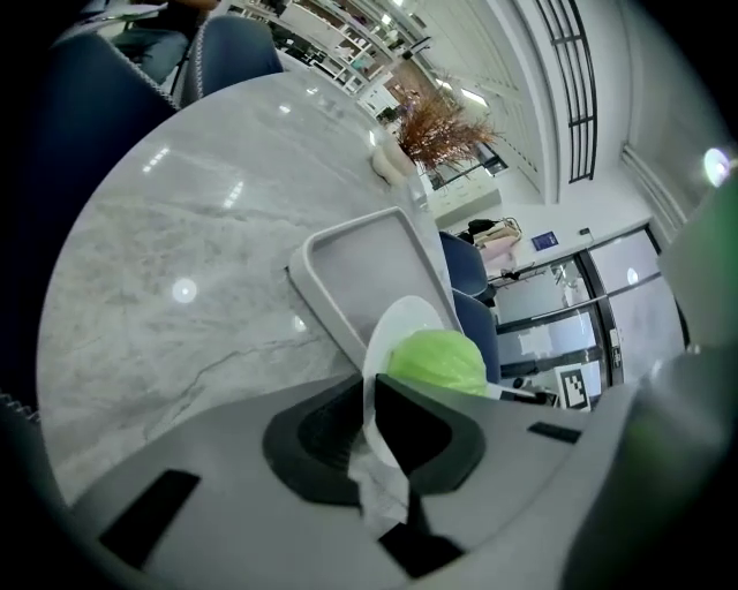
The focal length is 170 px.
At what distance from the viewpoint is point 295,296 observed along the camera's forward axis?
6.02 inches

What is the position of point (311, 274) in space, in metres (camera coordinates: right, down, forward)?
(-0.045, -0.014, 0.136)

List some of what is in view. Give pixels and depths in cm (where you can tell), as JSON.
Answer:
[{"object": "tray", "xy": [363, 270], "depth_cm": 21.5}, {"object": "cabbage", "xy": [435, 358]}, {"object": "table", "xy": [149, 218]}]

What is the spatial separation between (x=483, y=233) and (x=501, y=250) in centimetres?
44.2

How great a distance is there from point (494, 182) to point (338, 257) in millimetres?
4262

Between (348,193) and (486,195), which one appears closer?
(348,193)

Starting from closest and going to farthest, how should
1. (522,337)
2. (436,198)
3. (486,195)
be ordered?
(522,337) → (486,195) → (436,198)

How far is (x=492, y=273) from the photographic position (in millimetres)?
2601

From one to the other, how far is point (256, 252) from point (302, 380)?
0.12 metres

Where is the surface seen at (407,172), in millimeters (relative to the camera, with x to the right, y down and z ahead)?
(93, -284, 358)

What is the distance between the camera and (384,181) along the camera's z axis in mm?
384

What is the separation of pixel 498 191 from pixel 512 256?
1.42m

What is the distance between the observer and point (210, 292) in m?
0.10

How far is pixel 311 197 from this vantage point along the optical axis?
0.653 ft

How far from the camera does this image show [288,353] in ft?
0.43

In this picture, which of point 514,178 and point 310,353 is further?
point 514,178

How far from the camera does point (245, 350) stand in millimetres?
107

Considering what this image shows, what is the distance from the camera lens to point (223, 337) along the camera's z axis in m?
0.10
